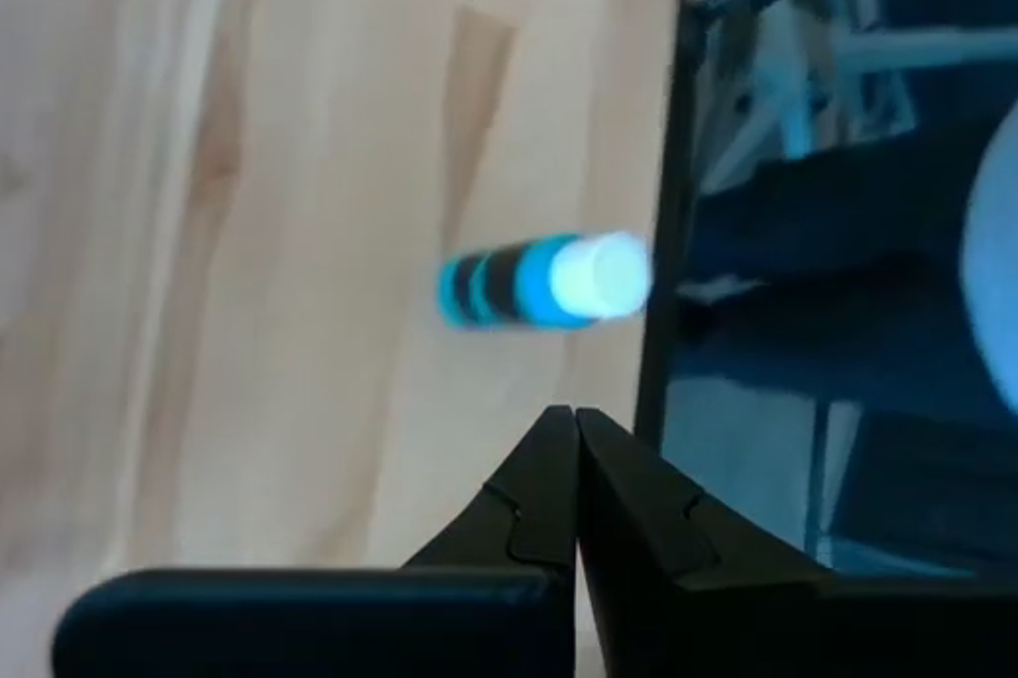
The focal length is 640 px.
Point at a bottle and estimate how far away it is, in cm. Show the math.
Pixel: (568, 282)
Edge pixels: (543, 239), (547, 327)
Apparent span = sqrt((547 - 543)**2 + (327 - 239)**2) = 88 px
Physical span ~ 3.2 cm
Depth = focal length * physical span / apparent span = 640 * 3.2 / 88 = 23.3 cm
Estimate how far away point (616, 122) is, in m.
0.335
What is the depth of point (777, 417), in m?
1.660
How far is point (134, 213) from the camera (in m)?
0.219
